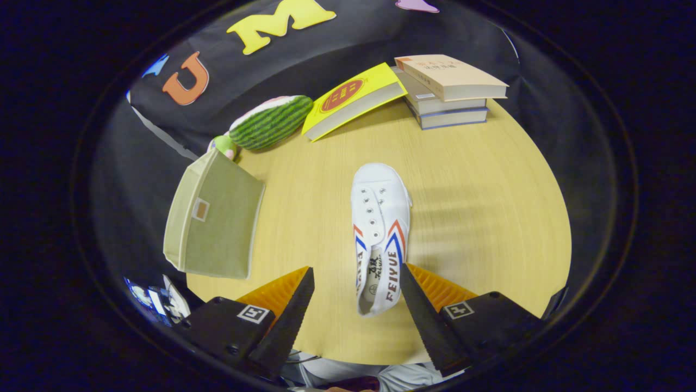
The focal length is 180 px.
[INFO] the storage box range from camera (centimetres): 25.7
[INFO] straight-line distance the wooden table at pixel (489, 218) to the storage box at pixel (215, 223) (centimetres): 48.3
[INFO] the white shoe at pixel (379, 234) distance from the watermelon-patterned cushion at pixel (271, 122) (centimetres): 42.5
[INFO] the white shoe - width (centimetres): 6.8
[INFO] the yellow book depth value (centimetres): 31.4
